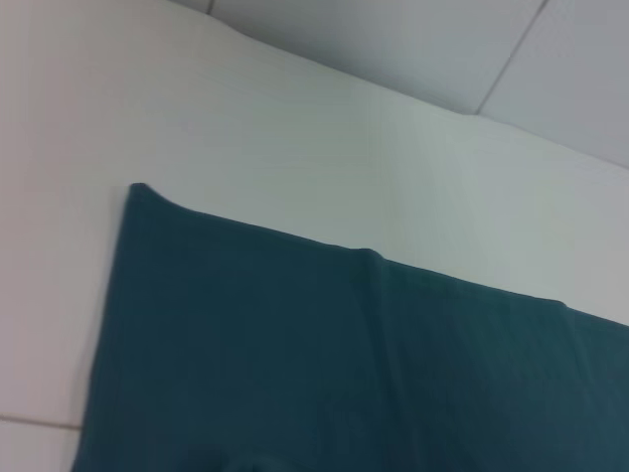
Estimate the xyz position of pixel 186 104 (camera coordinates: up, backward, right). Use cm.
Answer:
(12.1, -56.4, -11.7)

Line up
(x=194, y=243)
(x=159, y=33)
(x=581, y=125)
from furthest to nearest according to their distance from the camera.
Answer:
(x=581, y=125)
(x=159, y=33)
(x=194, y=243)

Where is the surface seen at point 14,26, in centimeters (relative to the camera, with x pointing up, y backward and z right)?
(18.5, -54.4, -26.4)

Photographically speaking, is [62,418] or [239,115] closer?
[62,418]

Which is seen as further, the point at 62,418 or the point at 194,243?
the point at 194,243

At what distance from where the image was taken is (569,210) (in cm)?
74.1

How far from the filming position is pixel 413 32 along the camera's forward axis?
79.7cm

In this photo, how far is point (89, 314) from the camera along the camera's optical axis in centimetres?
33.7

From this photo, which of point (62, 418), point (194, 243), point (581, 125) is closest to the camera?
point (62, 418)

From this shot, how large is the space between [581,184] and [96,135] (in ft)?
2.079

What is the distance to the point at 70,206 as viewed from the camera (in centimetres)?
39.7

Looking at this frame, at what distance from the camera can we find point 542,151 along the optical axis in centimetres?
87.0

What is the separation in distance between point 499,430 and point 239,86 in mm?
421

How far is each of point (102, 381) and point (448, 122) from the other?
62.1 centimetres

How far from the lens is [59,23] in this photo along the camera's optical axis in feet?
1.910

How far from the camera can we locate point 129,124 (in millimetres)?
501

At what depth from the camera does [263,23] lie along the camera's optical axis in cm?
77.0

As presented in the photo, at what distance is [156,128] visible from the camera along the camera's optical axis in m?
0.512

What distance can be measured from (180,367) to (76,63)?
33.2 centimetres

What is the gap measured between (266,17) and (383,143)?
0.769 ft

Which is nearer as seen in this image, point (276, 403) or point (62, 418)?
point (62, 418)

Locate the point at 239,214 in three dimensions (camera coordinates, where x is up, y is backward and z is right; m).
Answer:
(0.016, -0.463, -0.057)

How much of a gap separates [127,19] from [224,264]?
0.372 m
